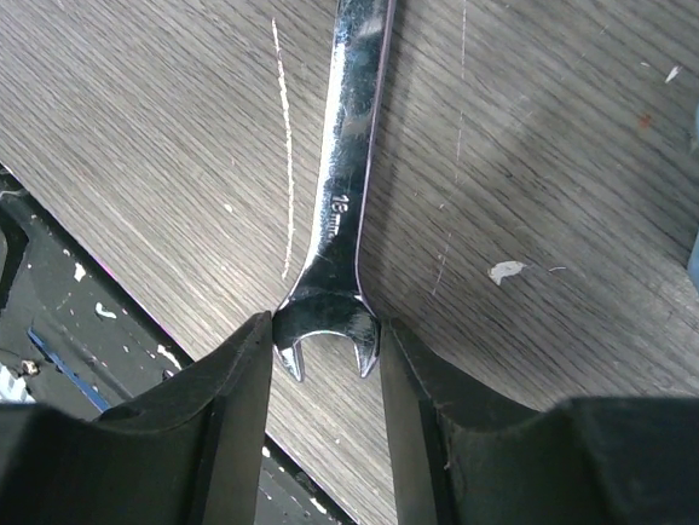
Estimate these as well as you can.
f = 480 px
Between the spot at pixel (530, 213) and the spot at pixel (371, 347), the greater distance from the camera belongs to the spot at pixel (371, 347).
Seen from the camera, the spot at pixel (50, 38) lies at a depth of 17.6 cm.
Between the spot at pixel (146, 301) and the spot at pixel (654, 524), the one lying at greater depth is the spot at pixel (146, 301).
Depth-wise, of the spot at pixel (90, 96) and the spot at pixel (516, 205), the nearer is the spot at pixel (516, 205).
A string stretched from the spot at pixel (516, 205) to the spot at pixel (146, 301) would measure 15.0 cm.
